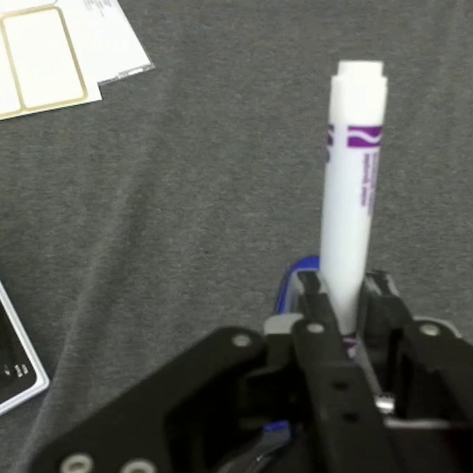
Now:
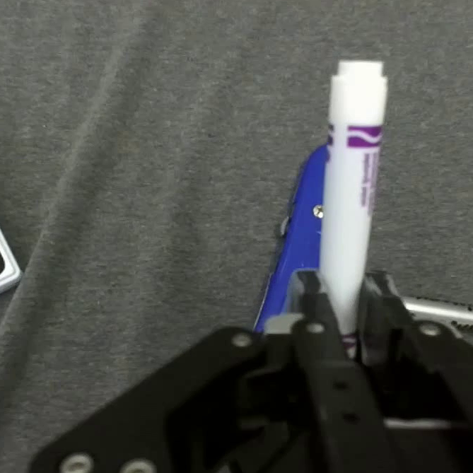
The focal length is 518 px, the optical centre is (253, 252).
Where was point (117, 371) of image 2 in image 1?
hidden
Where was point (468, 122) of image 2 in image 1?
[423, 234]
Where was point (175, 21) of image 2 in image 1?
[175, 146]
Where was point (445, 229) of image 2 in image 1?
hidden
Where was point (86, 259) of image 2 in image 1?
[103, 366]
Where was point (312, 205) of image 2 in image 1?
hidden
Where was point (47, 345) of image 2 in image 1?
hidden
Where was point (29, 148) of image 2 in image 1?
[52, 266]
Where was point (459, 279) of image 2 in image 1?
hidden
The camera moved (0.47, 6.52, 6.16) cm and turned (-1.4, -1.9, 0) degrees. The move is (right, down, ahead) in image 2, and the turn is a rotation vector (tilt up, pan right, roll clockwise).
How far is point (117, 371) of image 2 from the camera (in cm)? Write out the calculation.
In image 1: hidden, so can't triangulate
Estimated depth ≈ 27.9 cm
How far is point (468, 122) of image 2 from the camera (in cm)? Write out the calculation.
In image 1: (423, 234)
Lens distortion: small
Without the rotation = (423, 234) rotated by (1.4, 1.9, 0) degrees = (442, 221)
Parallax in y = 221 - 122 = 99 px
Pixels from centre = 221 - 252 = -31 px
Depth = (focal length · move down - pixels from centre · move ahead) / parallax = (518 · 6.52 - (-31) · 6.16) / 99 = (3377.36 - (-190.96)) / 99 = 3568.32 / 99 = 36.0 cm
